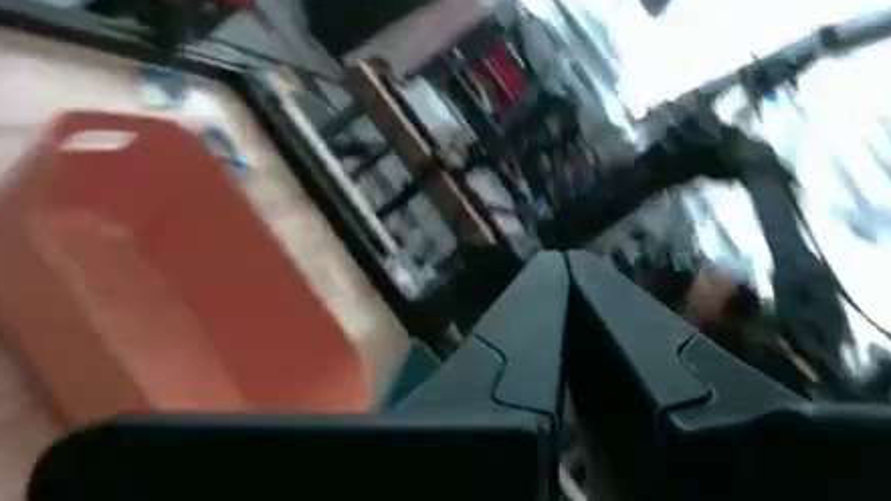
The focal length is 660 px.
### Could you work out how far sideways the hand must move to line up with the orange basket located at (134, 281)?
Left 238 mm.

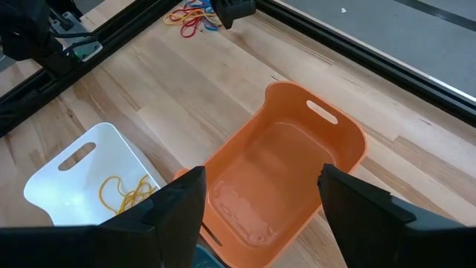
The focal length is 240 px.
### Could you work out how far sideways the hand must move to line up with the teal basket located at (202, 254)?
Left 56 mm.

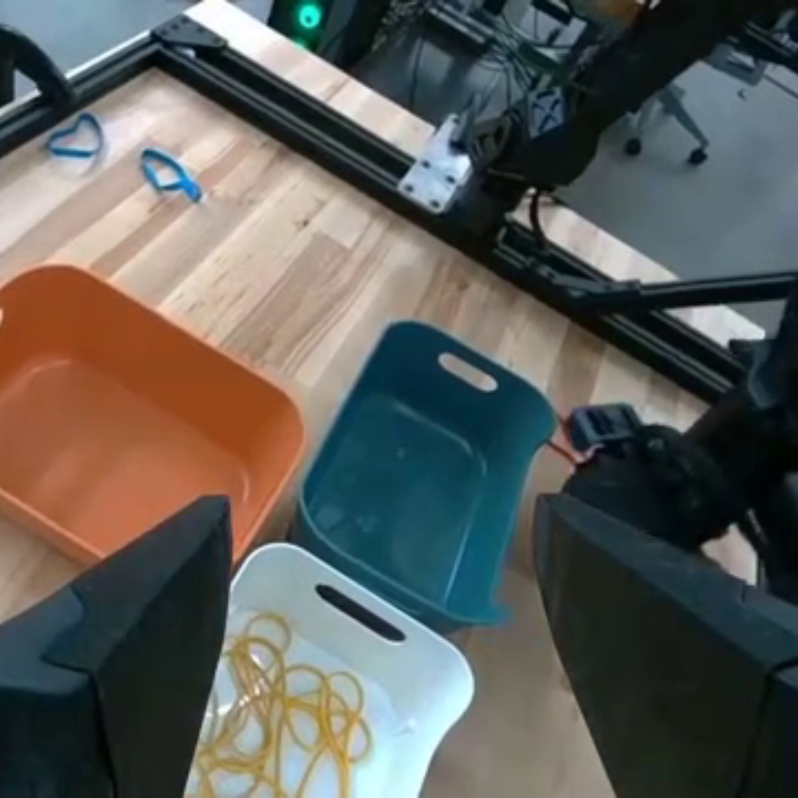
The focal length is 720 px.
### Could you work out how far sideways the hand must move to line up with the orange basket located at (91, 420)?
Left 169 mm.

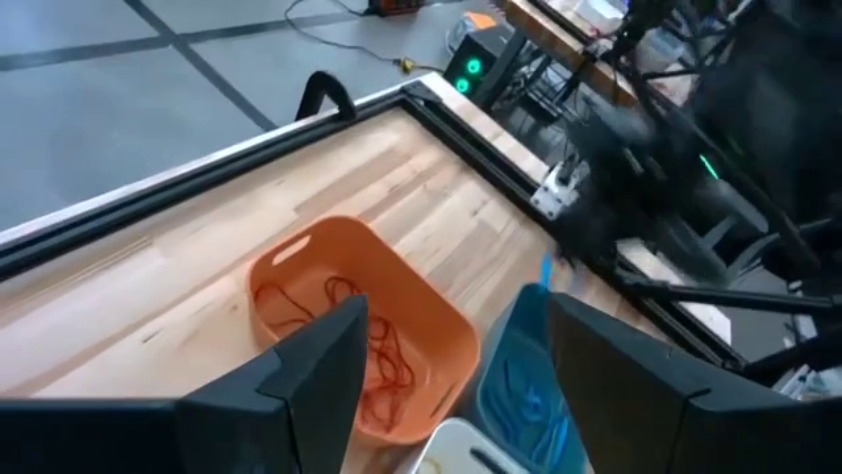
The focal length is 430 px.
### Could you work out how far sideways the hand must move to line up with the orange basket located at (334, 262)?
Left 109 mm.

